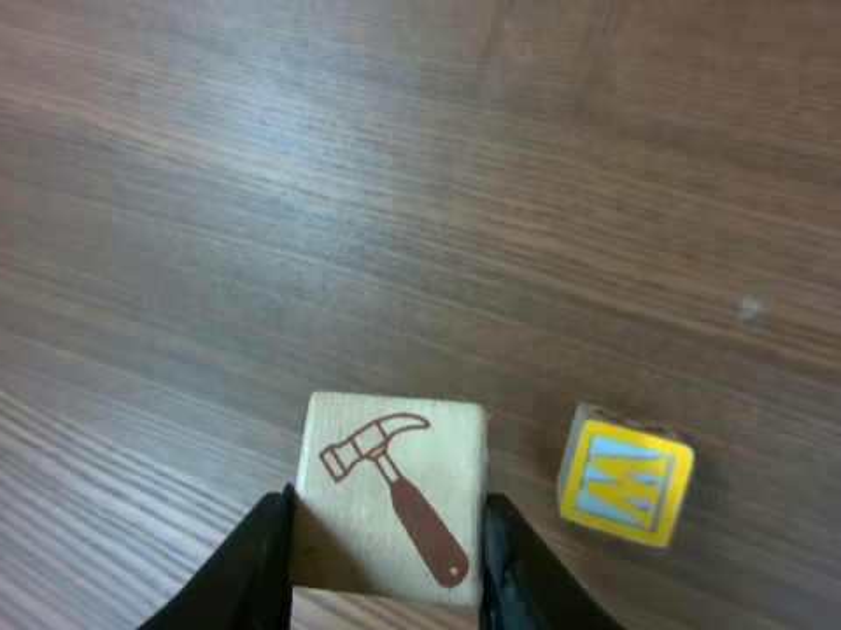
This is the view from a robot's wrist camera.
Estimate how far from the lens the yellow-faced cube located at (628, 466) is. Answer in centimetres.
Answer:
I'd say 15.9 centimetres.
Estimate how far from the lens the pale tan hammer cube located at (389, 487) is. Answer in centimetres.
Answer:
I'd say 8.9 centimetres.
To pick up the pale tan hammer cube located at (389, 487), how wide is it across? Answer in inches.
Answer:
Somewhere near 1.1 inches.
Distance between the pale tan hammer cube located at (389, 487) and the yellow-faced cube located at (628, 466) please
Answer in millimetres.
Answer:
Roughly 99 millimetres in a straight line.
